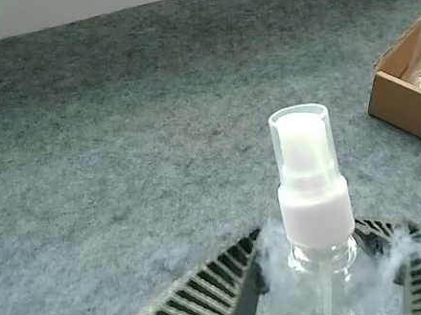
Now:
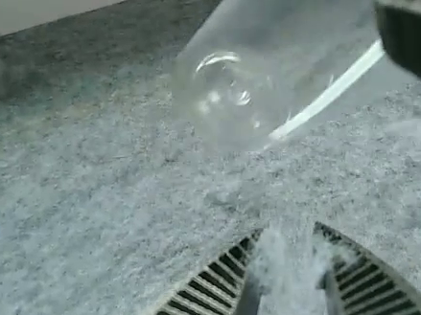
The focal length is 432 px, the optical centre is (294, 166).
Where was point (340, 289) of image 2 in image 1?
on the gripper
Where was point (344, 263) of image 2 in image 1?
on the gripper
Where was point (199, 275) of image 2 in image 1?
on the gripper
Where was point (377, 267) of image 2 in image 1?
on the gripper
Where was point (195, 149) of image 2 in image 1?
[144, 207]
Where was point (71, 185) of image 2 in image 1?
[14, 243]
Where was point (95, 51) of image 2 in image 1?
[42, 83]
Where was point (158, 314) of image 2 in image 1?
on the gripper
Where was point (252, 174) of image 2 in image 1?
[200, 238]
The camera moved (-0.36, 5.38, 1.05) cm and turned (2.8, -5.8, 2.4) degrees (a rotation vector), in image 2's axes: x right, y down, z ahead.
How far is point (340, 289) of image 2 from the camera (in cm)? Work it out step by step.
Same point in image 1: it moves with the camera, so can't triangulate
Depth ≈ 10.3 cm
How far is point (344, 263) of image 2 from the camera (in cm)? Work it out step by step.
Same point in image 1: it moves with the camera, so can't triangulate
Depth ≈ 11.1 cm
